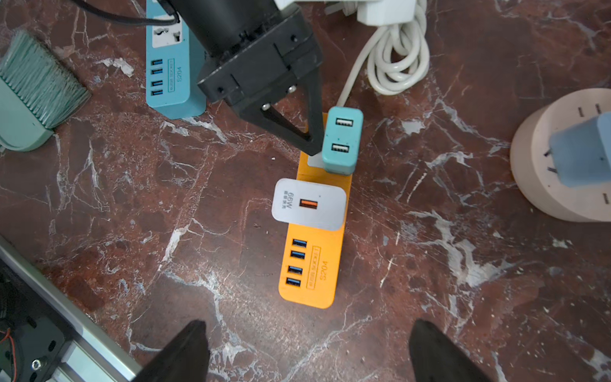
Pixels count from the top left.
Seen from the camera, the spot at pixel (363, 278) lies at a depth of 25 centimetres.
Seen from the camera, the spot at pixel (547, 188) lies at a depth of 21 centimetres.
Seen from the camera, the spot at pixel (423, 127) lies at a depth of 25 centimetres.
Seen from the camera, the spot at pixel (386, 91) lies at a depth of 24 centimetres.
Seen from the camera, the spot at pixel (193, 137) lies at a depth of 29 centimetres.
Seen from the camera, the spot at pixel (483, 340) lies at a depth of 23 centimetres.
